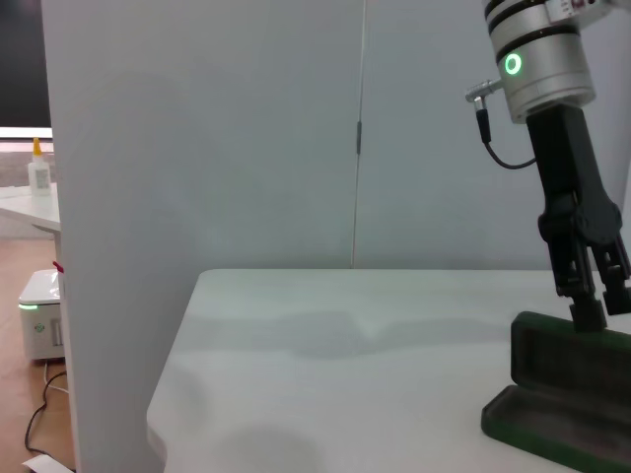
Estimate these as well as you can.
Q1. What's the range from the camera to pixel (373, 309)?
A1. About 667 mm.

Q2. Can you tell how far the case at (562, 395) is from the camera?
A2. About 448 mm.

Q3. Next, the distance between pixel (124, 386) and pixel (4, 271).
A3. About 2420 mm.

